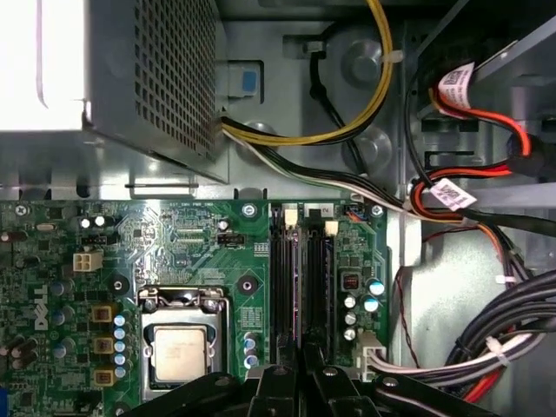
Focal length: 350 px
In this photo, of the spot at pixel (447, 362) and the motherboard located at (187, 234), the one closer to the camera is the spot at pixel (447, 362).
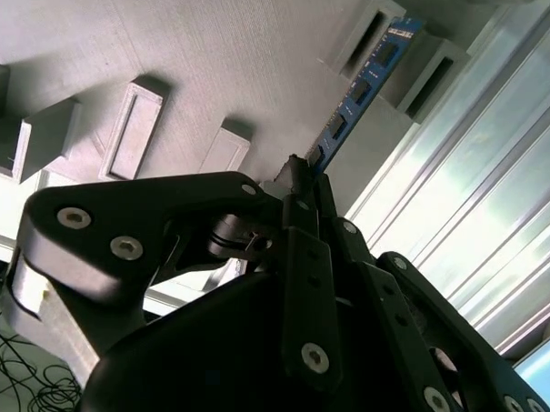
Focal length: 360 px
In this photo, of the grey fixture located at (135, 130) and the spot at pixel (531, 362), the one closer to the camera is the grey fixture located at (135, 130).
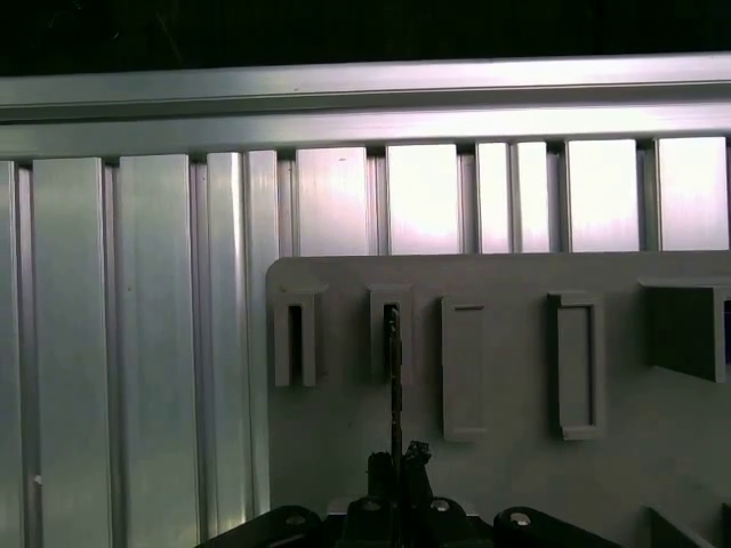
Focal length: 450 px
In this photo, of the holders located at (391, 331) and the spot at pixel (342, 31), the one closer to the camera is the holders located at (391, 331).
